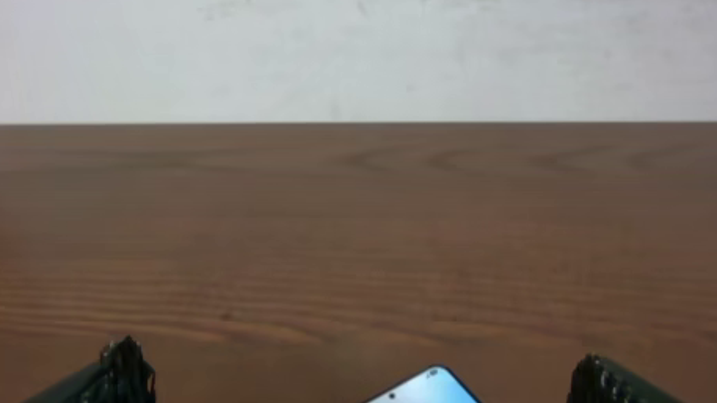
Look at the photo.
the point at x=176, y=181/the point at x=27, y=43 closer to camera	The point at x=176, y=181
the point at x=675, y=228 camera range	41.5 centimeters
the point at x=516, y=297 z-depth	35.0 centimeters
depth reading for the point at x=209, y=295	35.9 centimeters
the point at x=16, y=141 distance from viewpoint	59.3 centimeters
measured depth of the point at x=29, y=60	59.5 centimeters
